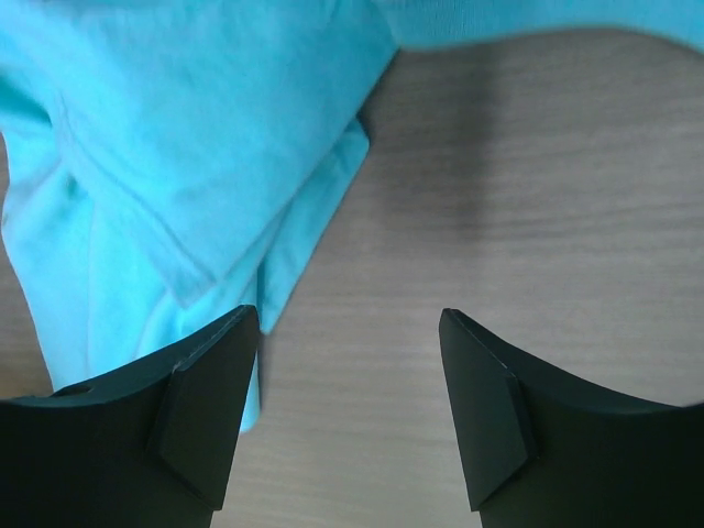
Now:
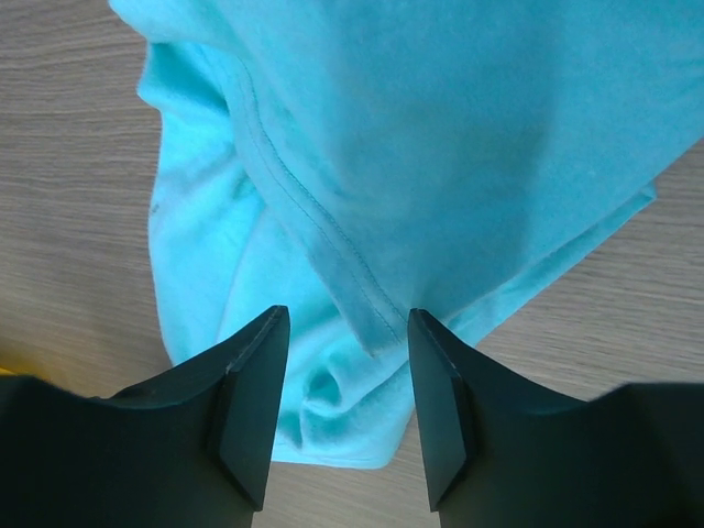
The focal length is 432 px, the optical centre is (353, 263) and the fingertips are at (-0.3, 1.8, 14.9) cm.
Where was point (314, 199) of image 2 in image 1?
[122, 184]
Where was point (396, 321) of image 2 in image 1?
[198, 275]
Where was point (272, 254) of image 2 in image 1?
[112, 243]
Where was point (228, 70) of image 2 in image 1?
[44, 88]
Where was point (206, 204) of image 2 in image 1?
[48, 207]
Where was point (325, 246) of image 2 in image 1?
[141, 225]
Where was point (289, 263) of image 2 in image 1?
[126, 247]
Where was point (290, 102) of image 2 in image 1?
[84, 107]
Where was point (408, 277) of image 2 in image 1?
[202, 239]
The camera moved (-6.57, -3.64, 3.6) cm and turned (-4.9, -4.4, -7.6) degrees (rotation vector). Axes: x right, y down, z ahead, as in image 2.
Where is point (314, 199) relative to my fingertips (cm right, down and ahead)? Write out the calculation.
In image 1: (122, 184)
Lens distortion: small
Without the rotation = (122, 184) rotated by (4.9, 4.4, 7.6) degrees = (173, 121)
Shift in x = 173 - 314 = -141 px
Pixels from centre = 173 - 353 = -180 px
Depth = (focal length * move right - pixels from centre * move ahead) / shift = (432 * (-6.57) - (-180) * 3.6) / (-141) = (-2838.24 - (-648)) / (-141) = -2190.24 / (-141) = 15.5 cm
Right of the camera = (x - centre x) * depth / focal length = (314 - 353) * 15.5 / 432 = -1.4 cm
Down from the camera = (y - centre y) * depth / focal length = (199 - 263) * 15.5 / 432 = -2.3 cm
From the fingertips = (right, down, depth) - fingertips = (-1.4, -2.3, 15.5) - (-0.3, 1.8, 14.9) = (-1.1, -4.1, 0.6) cm
Between the fingers? no
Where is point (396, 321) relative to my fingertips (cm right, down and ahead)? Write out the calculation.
In image 1: (198, 275)
Lens distortion: small
Without the rotation = (198, 275) rotated by (4.9, 4.4, 7.6) degrees = (236, 220)
Shift in x = 236 - 396 = -160 px
Pixels from centre = 236 - 353 = -117 px
Depth = (focal length * move right - pixels from centre * move ahead) / shift = (432 * (-6.57) - (-117) * 3.6) / (-160) = (-2838.24 - (-421.2)) / (-160) = -2417.04 / (-160) = 15.1 cm
Right of the camera = (x - centre x) * depth / focal length = (396 - 353) * 15.1 / 432 = 1.5 cm
Down from the camera = (y - centre y) * depth / focal length = (321 - 263) * 15.1 / 432 = 2.0 cm
From the fingertips = (right, down, depth) - fingertips = (1.5, 2.0, 15.1) - (-0.3, 1.8, 14.9) = (1.8, 0.2, 0.2) cm
Between the fingers? yes
